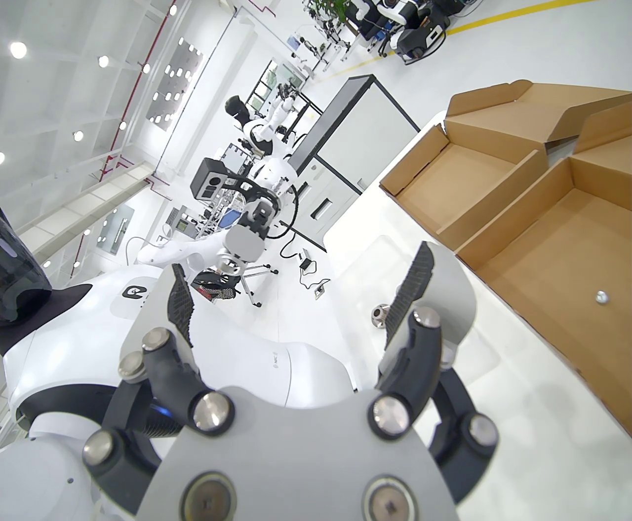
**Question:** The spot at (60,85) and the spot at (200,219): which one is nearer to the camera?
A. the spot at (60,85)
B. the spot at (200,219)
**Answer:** A.

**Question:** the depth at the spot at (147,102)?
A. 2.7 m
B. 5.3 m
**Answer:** B.

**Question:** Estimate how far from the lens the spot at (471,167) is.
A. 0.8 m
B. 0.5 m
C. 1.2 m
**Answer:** B.

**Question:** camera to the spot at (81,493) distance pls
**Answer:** 0.2 m

